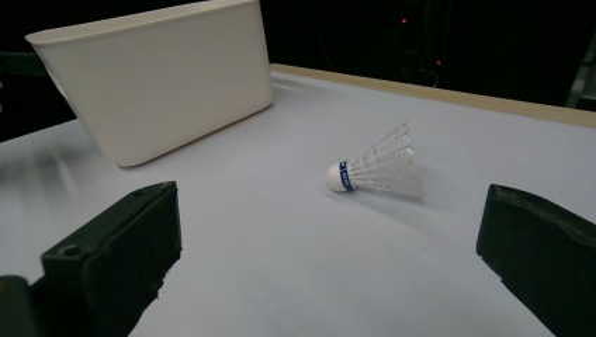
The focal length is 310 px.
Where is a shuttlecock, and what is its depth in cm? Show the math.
Location: (371, 169)
Edge pixels: (327, 184), (415, 160)
Span in the image = √((415 − 327)² + (184 − 160)²) = 91 px
Physical span ≈ 7.7 cm
Depth = focal length × physical span / span in the image = 310 × 7.7 / 91 = 26.2 cm
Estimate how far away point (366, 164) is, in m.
0.247
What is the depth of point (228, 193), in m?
0.296
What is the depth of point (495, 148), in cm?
29.5
